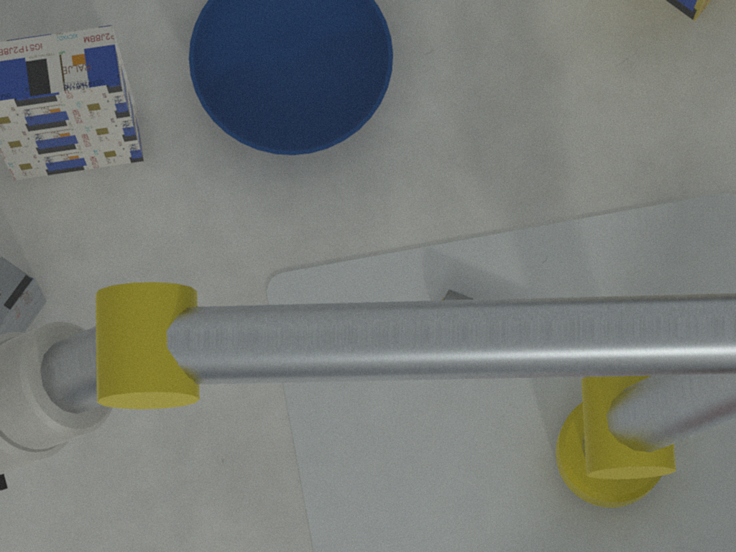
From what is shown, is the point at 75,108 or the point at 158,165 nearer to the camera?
the point at 75,108

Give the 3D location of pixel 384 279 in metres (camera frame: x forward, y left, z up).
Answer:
(1.752, -0.011, -0.003)

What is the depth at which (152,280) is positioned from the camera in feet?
5.752

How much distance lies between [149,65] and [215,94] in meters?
0.056

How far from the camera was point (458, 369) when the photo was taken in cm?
136.1

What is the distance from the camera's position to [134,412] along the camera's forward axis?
1.734 meters

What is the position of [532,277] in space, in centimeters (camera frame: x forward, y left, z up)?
(175.3, -11.0, -0.1)

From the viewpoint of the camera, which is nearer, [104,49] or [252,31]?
[104,49]

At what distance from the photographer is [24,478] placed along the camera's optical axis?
1725mm

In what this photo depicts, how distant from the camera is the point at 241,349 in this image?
1.378 meters

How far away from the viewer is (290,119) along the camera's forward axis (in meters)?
1.773

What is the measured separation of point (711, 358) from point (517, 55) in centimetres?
50.1

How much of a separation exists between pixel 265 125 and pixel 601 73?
23.0 cm

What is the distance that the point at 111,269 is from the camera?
5.757ft

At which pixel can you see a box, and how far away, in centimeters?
[66, 104], 161.6 centimeters

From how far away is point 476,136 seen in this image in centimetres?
177.6

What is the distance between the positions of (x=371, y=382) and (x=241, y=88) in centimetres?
21.9
